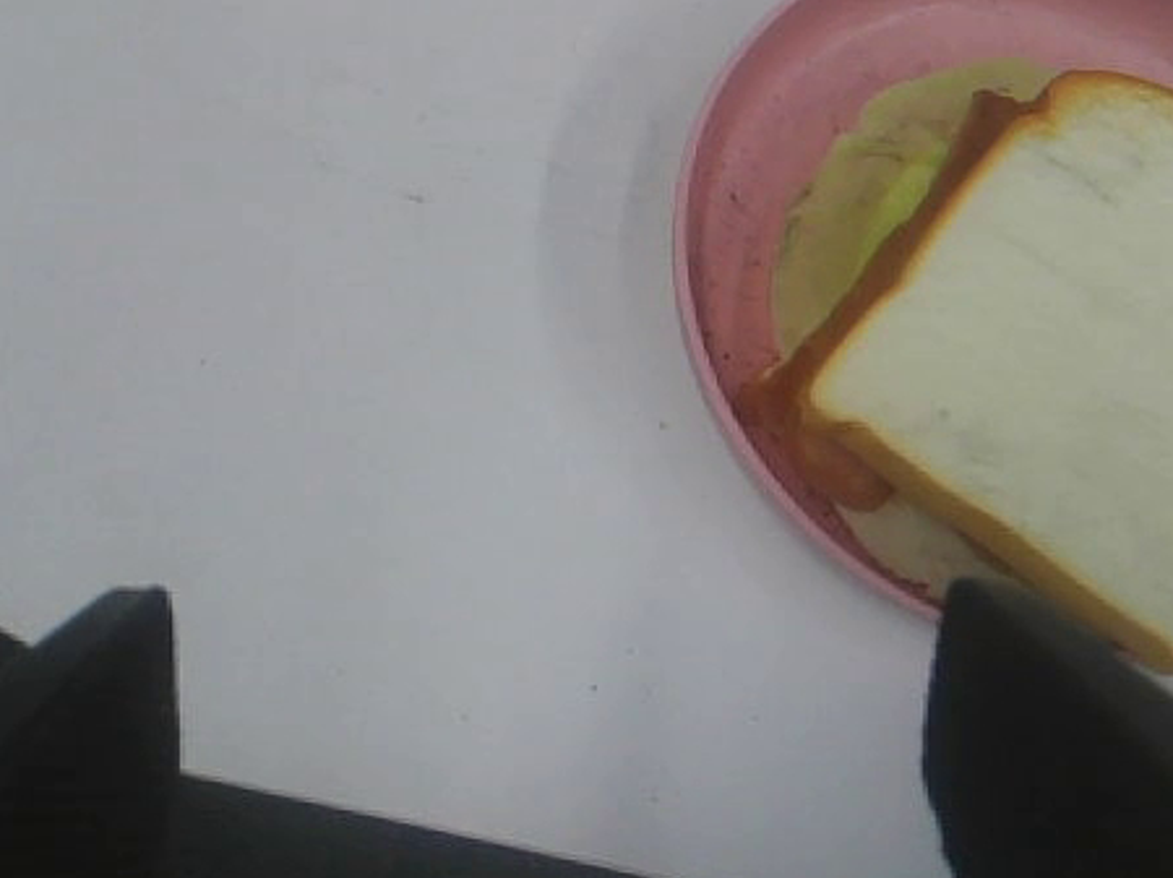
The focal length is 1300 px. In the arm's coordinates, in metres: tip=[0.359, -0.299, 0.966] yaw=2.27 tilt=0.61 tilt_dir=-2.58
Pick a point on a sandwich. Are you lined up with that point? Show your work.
Sandwich: pixel (1067, 358)
Spot straight below the gripper: (453, 665)
Error right in the picture ≈ 0.149 m
Error up in the picture ≈ 0.075 m
Picture right, in the arm's axes = (cos(yaw), sin(yaw)) = (cos(2.27), sin(2.27)) = (-0.644, 0.765)
Picture up, in the arm's axes = (-sin(yaw), cos(yaw)) = (-0.765, -0.644)
Move = error right × picture right + error up × picture up = 0.149 × (-0.644, 0.765) + 0.075 × (-0.765, -0.644) = (-0.153, 0.066) m
Goal = tip + move = (0.359, -0.299) + (-0.153, 0.066) = (0.206, -0.233) m
Distance to move = √((-0.153)² + 0.066²) = 0.167 m
Lined up (within 0.02 m)? 0.167 ≥ 0.02, so no
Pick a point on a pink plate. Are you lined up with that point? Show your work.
Pink plate: pixel (934, 1)
Spot straight below the gripper: (453, 665)
Error right in the picture ≈ 0.140 m
Error up in the picture ≈ 0.191 m
Picture right, in the arm's axes = (cos(yaw), sin(yaw)) = (cos(2.27), sin(2.27)) = (-0.644, 0.765)
Picture up, in the arm's axes = (-sin(yaw), cos(yaw)) = (-0.765, -0.644)
Move = error right × picture right + error up × picture up = 0.140 × (-0.644, 0.765) + 0.191 × (-0.765, -0.644) = (-0.236, -0.016) m
Goal = tip + move = (0.359, -0.299) + (-0.236, -0.016) = (0.123, -0.315) m
Distance to move = √((-0.236)² + (-0.016)²) = 0.237 m
Lined up (within 0.02 m)? 0.237 ≥ 0.02, so no
